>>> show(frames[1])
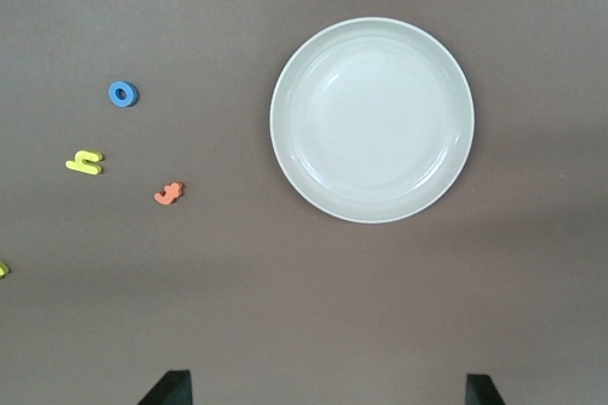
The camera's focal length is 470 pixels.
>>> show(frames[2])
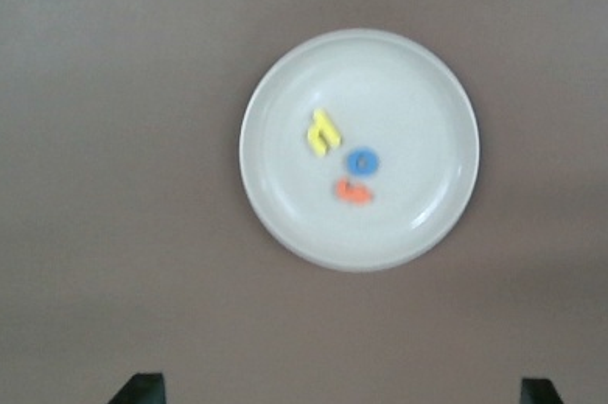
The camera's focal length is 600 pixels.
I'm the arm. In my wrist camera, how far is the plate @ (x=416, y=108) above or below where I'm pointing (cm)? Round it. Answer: 7 cm up
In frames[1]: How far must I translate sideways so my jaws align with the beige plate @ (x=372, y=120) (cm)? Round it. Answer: 2 cm right
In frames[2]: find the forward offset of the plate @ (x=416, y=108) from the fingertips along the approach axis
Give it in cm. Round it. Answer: 36 cm
